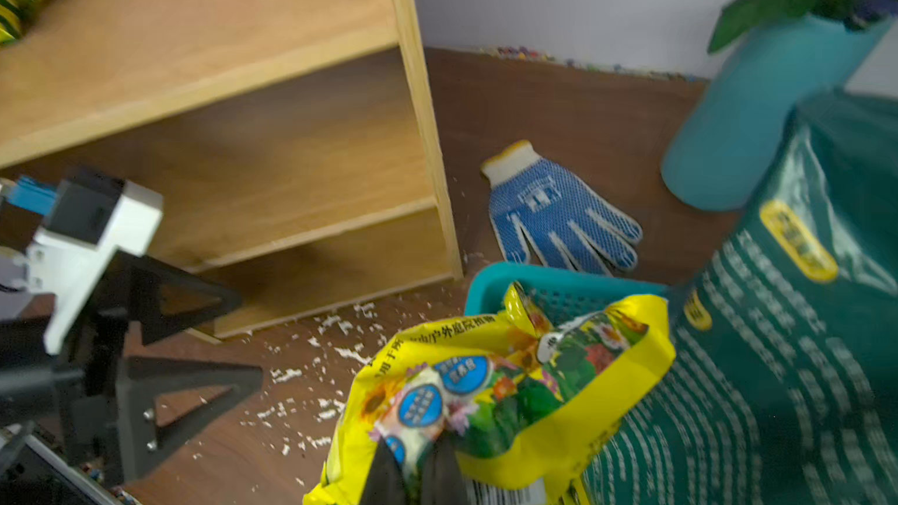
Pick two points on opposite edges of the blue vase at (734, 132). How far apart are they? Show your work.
Real span ≈ 19.9 cm
Opposite edges: (680, 198), (829, 19)
Span in the image = √((829 − 680)² + (198 − 19)²) = 233 px
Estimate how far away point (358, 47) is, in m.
0.20
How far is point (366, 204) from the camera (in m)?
0.33
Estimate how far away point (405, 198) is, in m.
0.33
